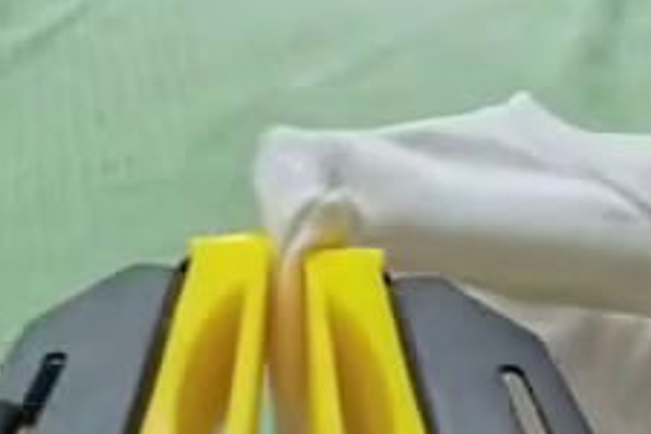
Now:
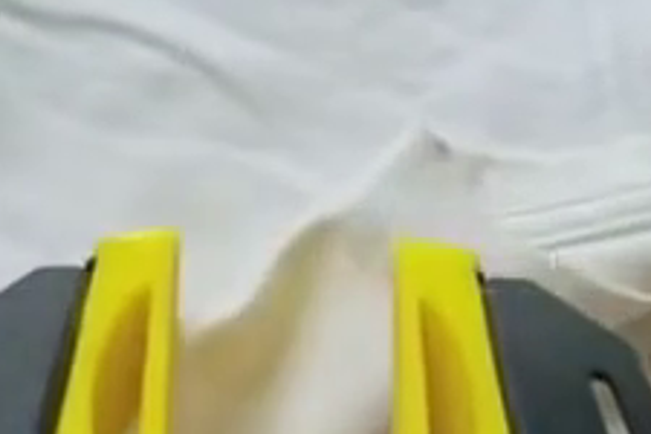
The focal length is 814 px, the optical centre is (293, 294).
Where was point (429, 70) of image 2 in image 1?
out of view
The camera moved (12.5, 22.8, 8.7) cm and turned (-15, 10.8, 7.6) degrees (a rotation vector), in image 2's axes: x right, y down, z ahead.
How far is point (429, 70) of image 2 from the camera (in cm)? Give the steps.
In image 1: out of view, so can't triangulate
Depth ≈ 21.9 cm
